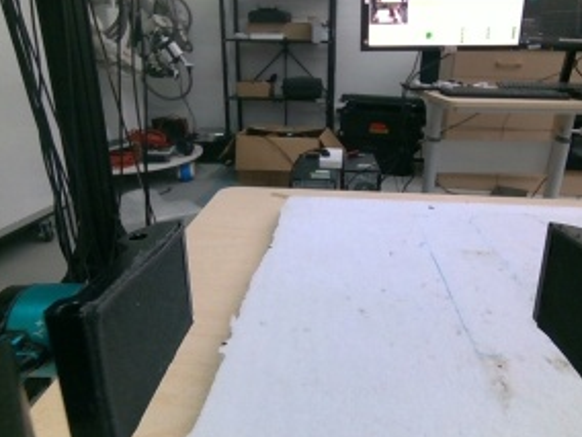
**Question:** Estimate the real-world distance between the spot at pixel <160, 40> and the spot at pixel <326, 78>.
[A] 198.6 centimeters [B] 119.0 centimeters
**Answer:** B

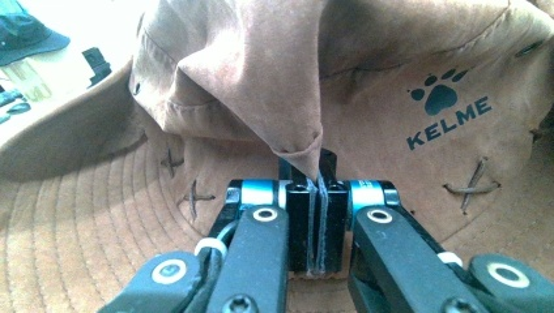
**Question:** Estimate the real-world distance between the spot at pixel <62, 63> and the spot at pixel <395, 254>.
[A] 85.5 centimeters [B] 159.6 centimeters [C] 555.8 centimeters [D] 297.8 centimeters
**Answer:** B

